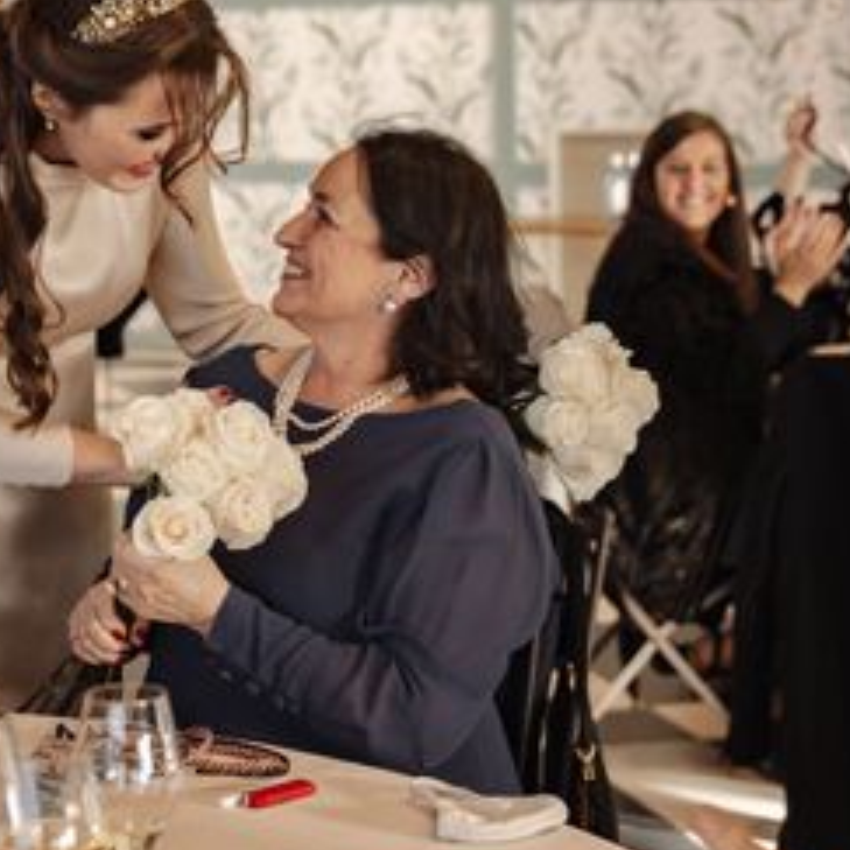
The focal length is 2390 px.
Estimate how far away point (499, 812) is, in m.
1.969
